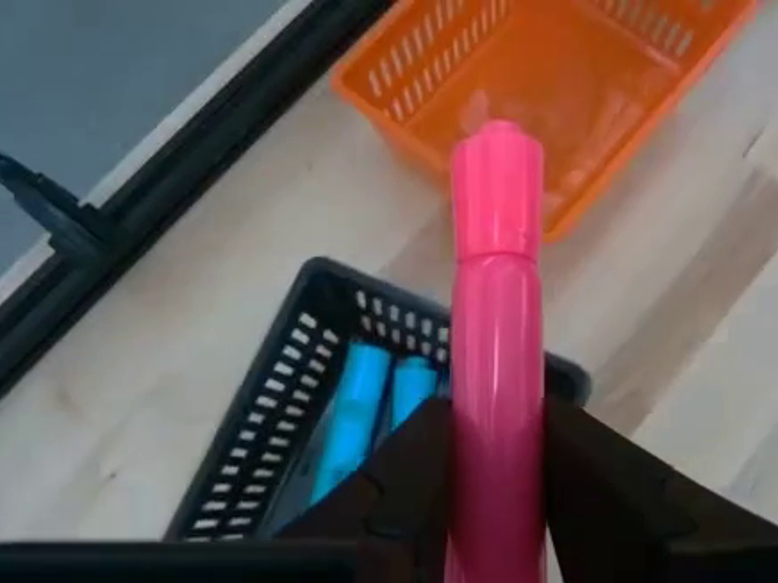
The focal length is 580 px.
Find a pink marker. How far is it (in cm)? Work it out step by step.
Pixel: (496, 562)
Endpoints: (452, 381), (541, 381)
Size in pixels = 541 - 452 = 89 px
Actual size: about 1.5 cm
Depth = focal length * actual size / size in pixels = 580 * 1.5 / 89 = 9.8 cm
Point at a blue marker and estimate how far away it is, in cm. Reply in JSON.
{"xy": [368, 359], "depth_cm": 23.2}
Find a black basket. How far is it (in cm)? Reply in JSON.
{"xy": [341, 305], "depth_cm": 23.2}
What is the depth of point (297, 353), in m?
0.23
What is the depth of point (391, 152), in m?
0.28
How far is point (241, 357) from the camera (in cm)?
26.3
